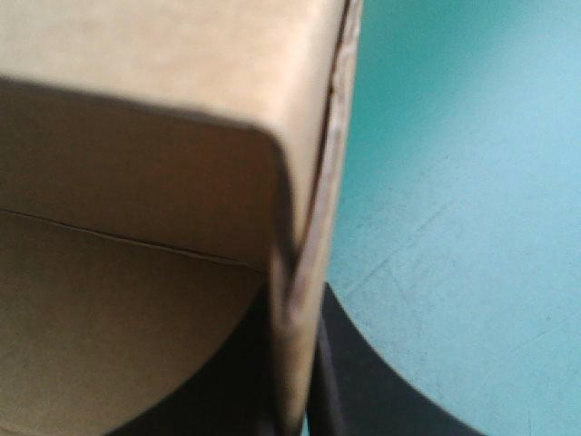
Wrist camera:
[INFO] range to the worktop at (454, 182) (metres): 0.28
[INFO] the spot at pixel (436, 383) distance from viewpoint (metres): 0.22
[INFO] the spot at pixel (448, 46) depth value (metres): 0.35
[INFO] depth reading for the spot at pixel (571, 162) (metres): 0.30
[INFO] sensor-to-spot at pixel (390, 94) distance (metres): 0.32
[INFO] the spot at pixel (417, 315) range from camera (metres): 0.24
